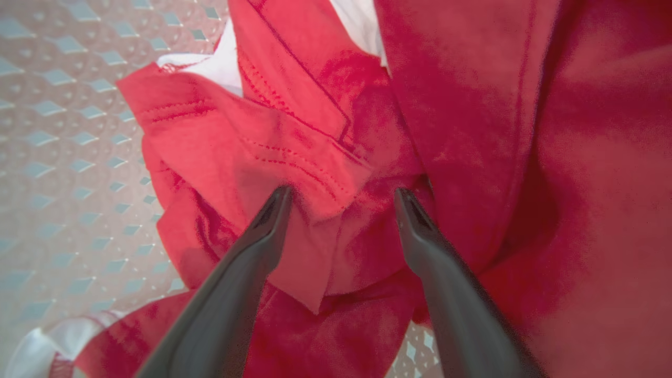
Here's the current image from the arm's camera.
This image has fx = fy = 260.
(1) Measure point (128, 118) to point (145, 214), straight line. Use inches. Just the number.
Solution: 1.8
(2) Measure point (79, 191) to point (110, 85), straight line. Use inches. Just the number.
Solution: 1.8
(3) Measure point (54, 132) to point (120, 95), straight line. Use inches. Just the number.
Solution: 1.0
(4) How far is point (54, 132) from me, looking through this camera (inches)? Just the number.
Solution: 3.4
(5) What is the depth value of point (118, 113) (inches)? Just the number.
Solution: 4.0
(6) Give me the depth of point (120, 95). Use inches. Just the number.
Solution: 3.9
